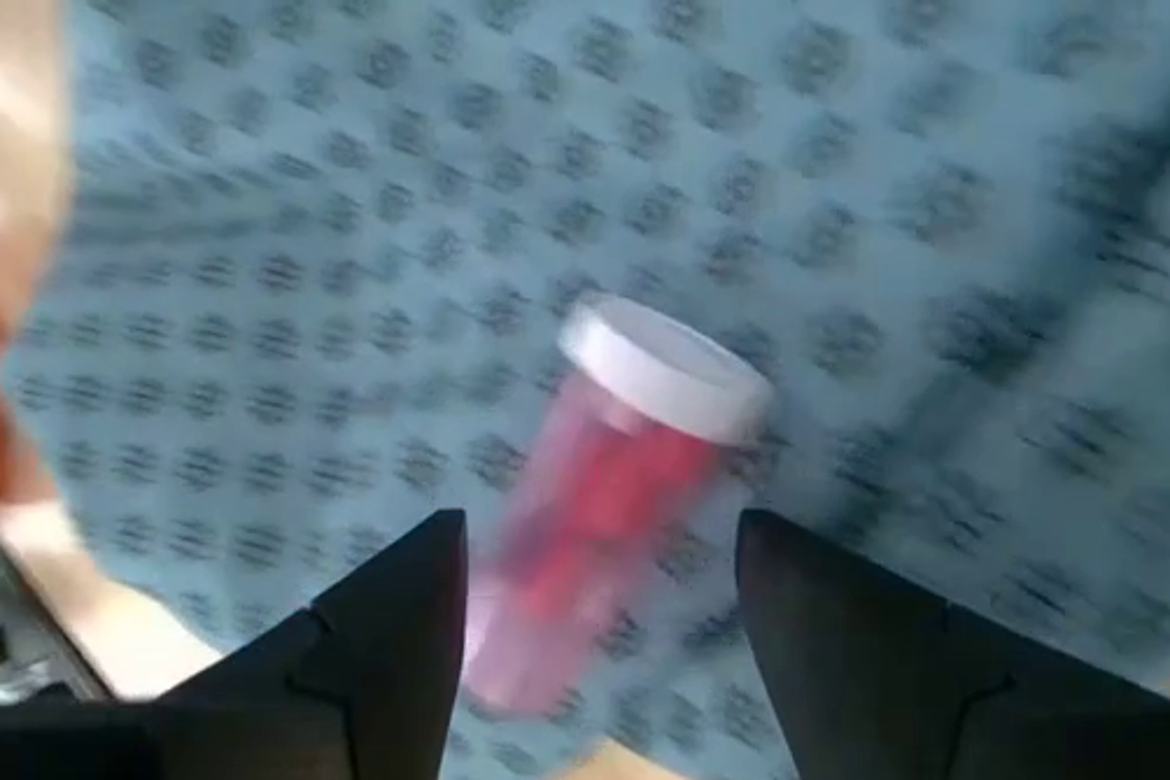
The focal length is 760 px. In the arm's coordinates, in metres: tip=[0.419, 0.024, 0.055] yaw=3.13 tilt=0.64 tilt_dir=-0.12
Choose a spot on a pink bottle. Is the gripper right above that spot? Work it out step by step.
Pink bottle: pixel (602, 527)
Going straight down, the gripper lands at: (619, 542)
Error right in the picture ≈ -0.003 m
Error up in the picture ≈ 0.002 m
Picture right, in the arm's axes = (cos(yaw), sin(yaw)) = (cos(3.13), sin(3.13)) = (-1.000, 0.012)
Picture up, in the arm's axes = (-sin(yaw), cos(yaw)) = (-0.012, -1.000)
Move = error right × picture right + error up × picture up = -0.003 × (-1.000, 0.012) + 0.002 × (-0.012, -1.000) = (0.003, -0.002) m
New position = tip + move = (0.419, 0.024) + (0.003, -0.002) = (0.422, 0.022) m
Distance to move = √(0.003² + (-0.002)²) = 0.004 m
Lined up (within 0.02 m)? 0.004 < 0.02, so yes
